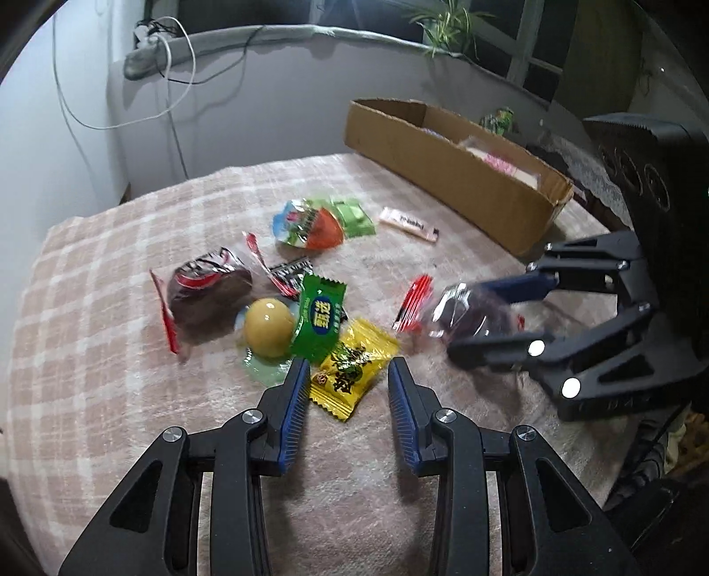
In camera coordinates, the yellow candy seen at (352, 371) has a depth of 12 centimetres.
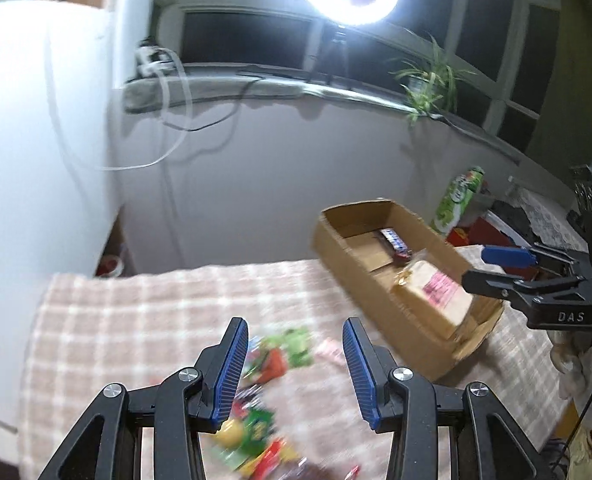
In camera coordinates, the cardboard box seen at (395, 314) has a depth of 25 centimetres.
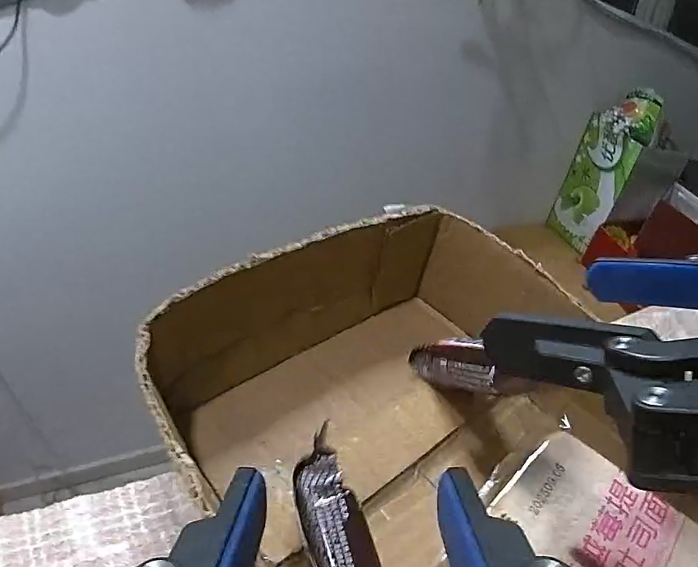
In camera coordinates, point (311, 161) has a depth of 55 centimetres.
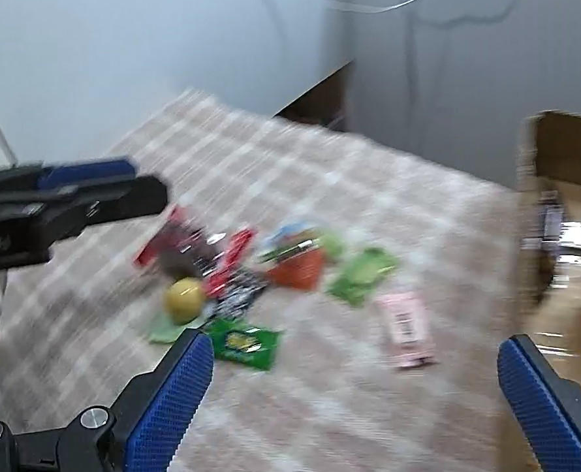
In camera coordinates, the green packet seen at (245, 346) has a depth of 22 centimetres.
